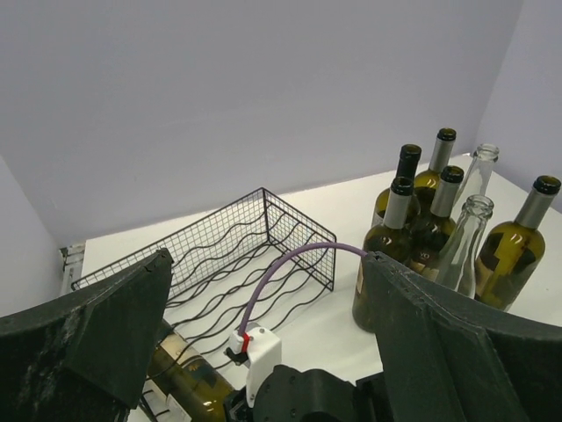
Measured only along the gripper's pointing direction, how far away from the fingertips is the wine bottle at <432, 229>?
225 mm.
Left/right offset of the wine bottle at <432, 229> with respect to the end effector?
225 mm to the right.
